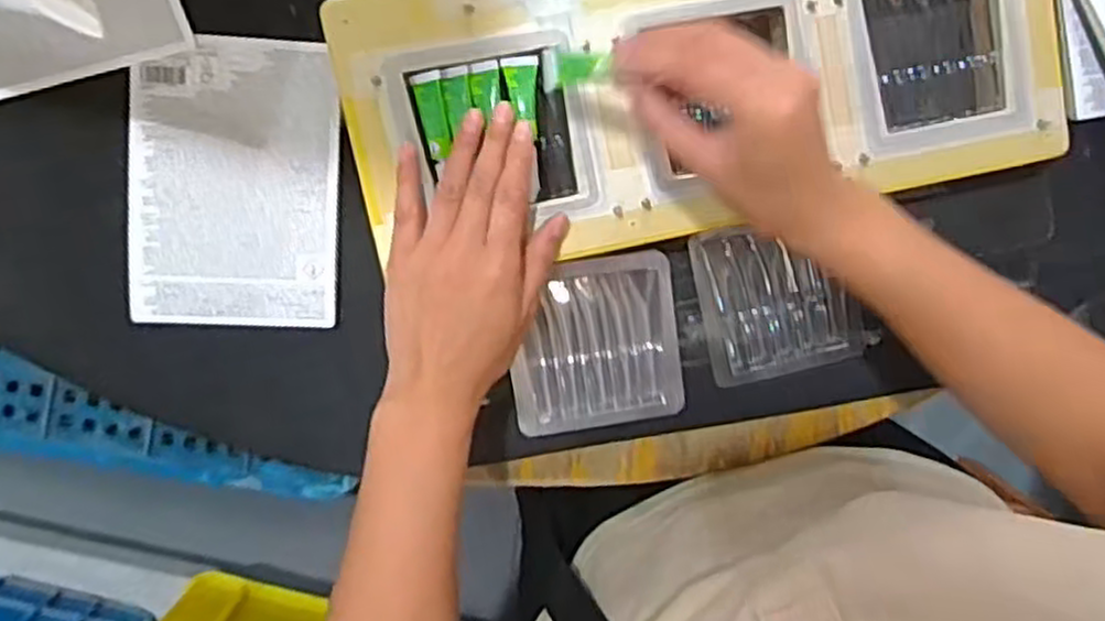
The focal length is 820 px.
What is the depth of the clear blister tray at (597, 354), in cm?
50.8
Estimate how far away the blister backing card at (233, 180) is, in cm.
48.4
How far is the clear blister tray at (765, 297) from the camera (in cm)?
53.3
